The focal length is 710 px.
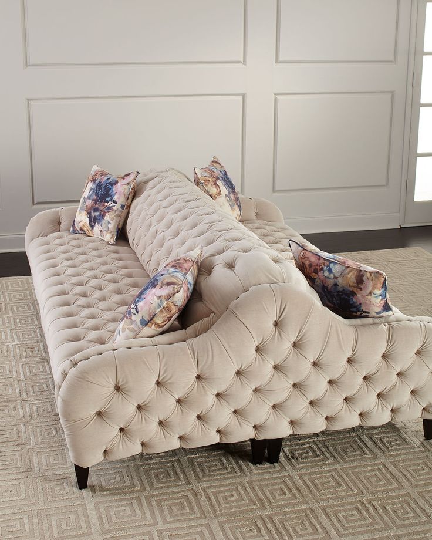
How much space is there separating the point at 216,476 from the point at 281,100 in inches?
137

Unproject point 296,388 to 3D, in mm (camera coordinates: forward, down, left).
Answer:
(2484, 418, -282)

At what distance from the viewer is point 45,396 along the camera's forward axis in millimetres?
3098

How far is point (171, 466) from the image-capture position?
2.58 metres

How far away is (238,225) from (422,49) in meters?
3.33

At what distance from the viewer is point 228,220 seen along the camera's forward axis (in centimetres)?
303

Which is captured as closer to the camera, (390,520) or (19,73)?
(390,520)

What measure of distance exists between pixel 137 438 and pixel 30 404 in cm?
84

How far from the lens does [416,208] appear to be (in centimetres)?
585

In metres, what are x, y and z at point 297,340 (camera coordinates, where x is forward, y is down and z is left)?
(2.41, 0.24, -0.28)

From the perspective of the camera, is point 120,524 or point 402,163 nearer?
point 120,524

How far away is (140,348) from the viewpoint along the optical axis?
2332 mm

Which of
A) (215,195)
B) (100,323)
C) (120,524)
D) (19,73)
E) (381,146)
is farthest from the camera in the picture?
(381,146)

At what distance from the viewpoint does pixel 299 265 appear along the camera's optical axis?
2.66 m

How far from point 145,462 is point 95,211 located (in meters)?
1.73

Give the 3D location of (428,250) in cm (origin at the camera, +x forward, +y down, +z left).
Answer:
(522, -15, -157)

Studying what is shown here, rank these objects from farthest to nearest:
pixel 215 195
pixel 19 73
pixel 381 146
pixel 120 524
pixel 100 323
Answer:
pixel 381 146 → pixel 19 73 → pixel 215 195 → pixel 100 323 → pixel 120 524

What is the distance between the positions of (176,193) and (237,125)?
187cm

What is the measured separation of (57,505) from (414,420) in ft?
4.82

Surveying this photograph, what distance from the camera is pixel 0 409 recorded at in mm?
2984

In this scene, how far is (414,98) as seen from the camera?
560 cm

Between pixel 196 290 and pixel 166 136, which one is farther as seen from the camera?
pixel 166 136

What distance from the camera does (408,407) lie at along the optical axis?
2633 mm
